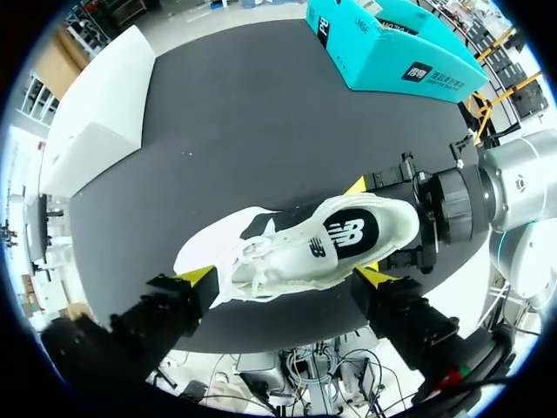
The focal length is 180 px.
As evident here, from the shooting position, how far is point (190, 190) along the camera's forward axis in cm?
25.4

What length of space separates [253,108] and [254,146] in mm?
70

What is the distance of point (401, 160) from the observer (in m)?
0.27

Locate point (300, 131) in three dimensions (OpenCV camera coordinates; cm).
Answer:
(2.4, -10.8, 26.4)

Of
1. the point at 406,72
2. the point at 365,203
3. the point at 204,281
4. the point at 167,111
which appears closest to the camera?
the point at 204,281

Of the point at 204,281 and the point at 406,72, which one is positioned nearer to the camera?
the point at 204,281

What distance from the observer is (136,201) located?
0.821ft

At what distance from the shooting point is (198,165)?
25.7 cm

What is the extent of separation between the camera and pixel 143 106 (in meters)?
0.26

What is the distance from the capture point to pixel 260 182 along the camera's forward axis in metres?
0.26

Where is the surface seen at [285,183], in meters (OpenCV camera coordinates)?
(0.001, -0.028, 0.257)

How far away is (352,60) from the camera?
0.719 feet

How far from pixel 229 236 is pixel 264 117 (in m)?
0.19

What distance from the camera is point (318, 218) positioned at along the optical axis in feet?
0.55

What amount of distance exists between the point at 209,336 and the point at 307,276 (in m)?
0.23

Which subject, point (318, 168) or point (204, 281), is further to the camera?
point (318, 168)

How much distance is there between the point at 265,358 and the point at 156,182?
39.09 inches
